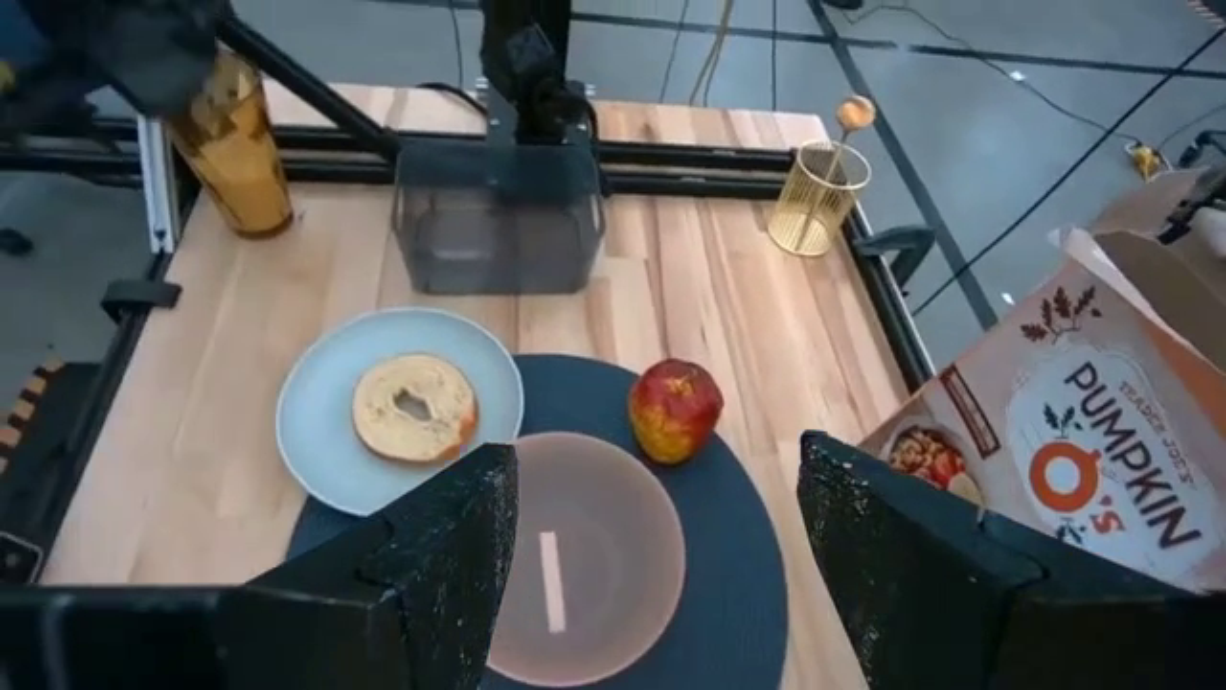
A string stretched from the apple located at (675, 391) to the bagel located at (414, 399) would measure 0.216 m.
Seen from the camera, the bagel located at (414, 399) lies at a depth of 0.519 m.
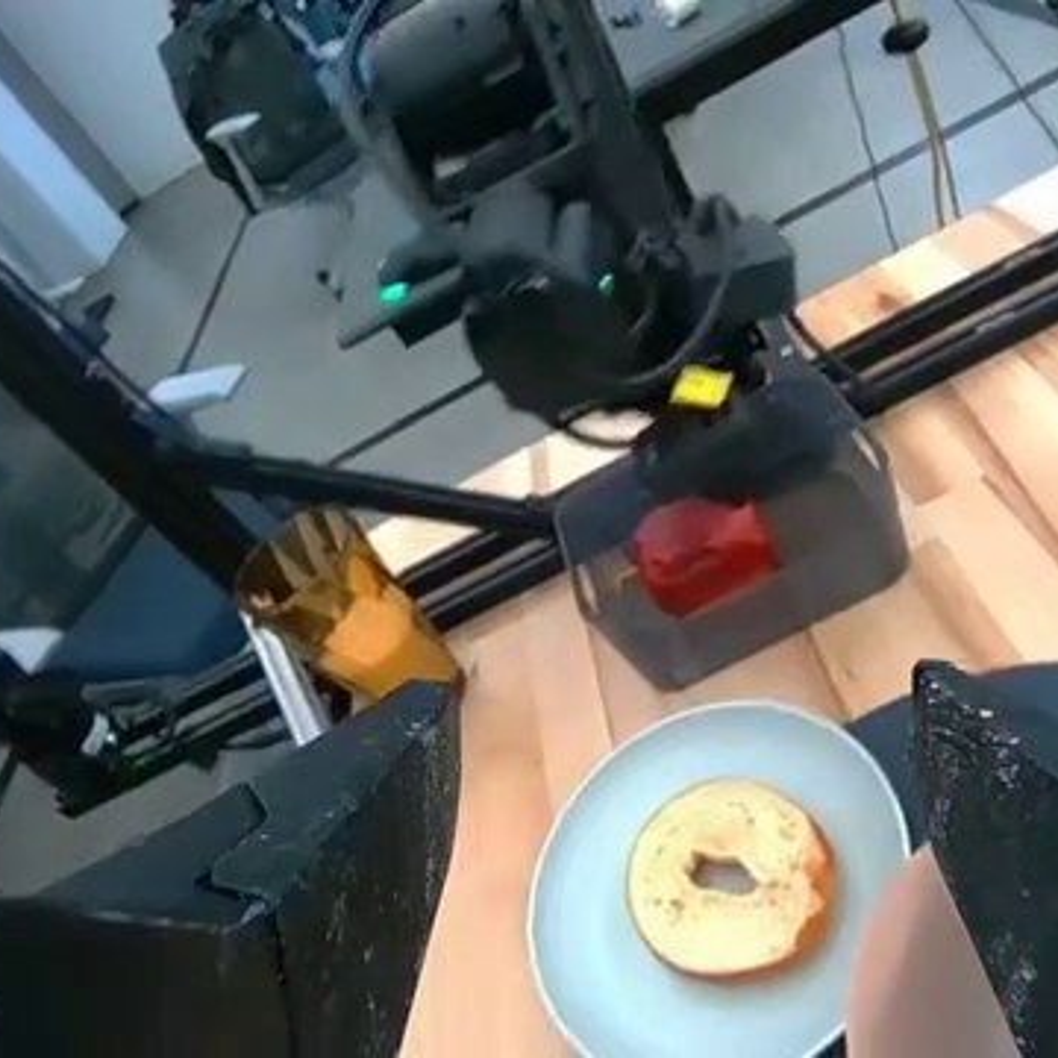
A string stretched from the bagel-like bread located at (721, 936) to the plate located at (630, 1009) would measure 0.057 m.
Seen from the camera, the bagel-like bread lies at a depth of 0.435 m.
